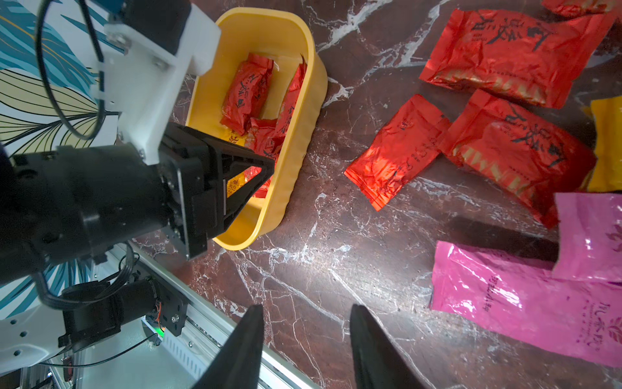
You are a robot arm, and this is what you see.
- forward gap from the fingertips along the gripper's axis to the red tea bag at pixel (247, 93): 24.0 centimetres
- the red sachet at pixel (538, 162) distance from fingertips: 19.7 centimetres
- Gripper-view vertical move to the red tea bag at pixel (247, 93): up
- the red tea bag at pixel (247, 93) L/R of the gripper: left
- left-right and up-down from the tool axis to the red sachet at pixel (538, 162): right: 17.1 centimetres / up: 3.3 centimetres
